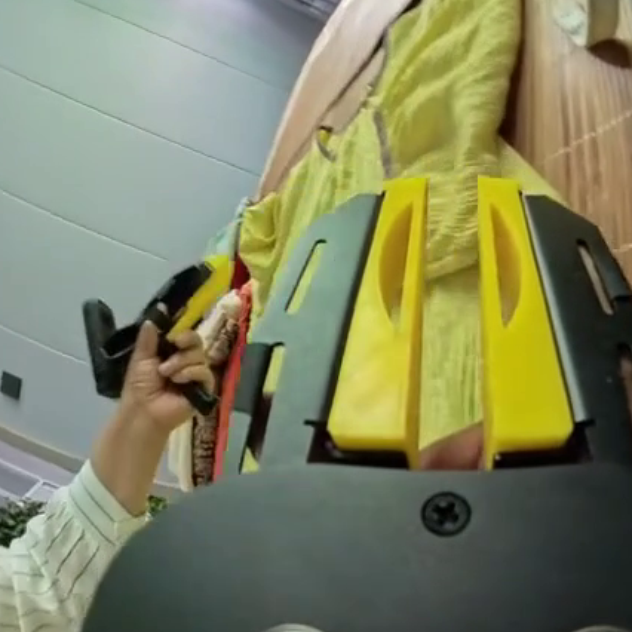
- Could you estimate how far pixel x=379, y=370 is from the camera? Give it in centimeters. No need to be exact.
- 8 centimeters
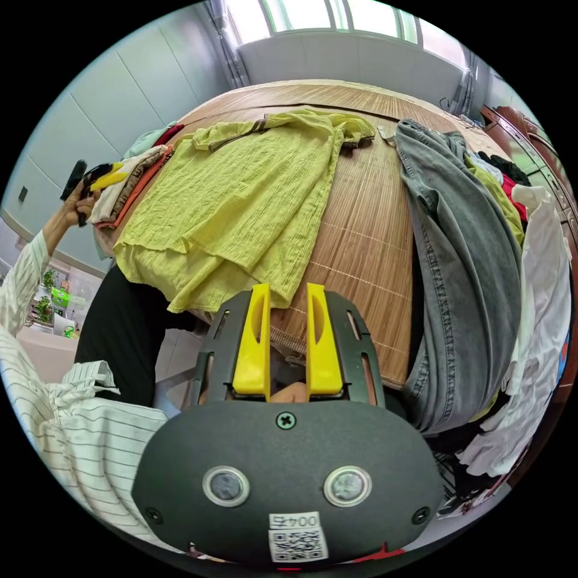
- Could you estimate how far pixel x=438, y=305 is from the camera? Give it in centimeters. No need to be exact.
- 16 centimeters
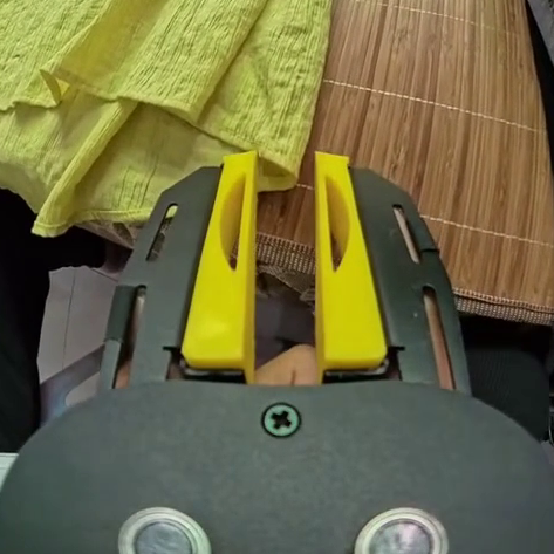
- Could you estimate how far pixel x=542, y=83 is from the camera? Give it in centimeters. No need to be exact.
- 14 centimeters
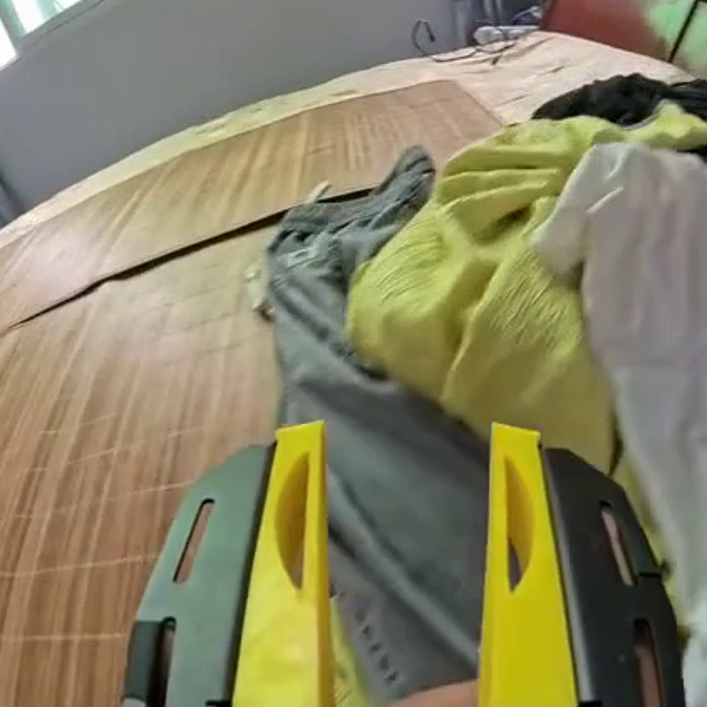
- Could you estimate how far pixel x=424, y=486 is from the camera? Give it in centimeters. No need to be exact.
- 24 centimeters
